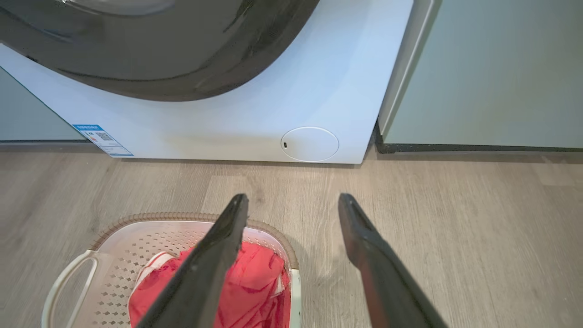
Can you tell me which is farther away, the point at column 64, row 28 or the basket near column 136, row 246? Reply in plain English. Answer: Farther: the basket near column 136, row 246
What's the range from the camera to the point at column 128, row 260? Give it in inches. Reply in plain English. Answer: 13.4 inches.
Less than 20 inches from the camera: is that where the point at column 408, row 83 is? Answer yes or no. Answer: yes
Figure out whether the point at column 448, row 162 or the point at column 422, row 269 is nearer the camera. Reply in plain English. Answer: The point at column 422, row 269 is closer.
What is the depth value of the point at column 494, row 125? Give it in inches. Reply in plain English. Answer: Roughly 14.5 inches from the viewpoint.
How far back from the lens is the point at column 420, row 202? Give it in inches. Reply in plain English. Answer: It's about 17.9 inches away.
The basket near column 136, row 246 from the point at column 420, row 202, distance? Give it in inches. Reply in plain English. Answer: Estimated: 20.4 inches.
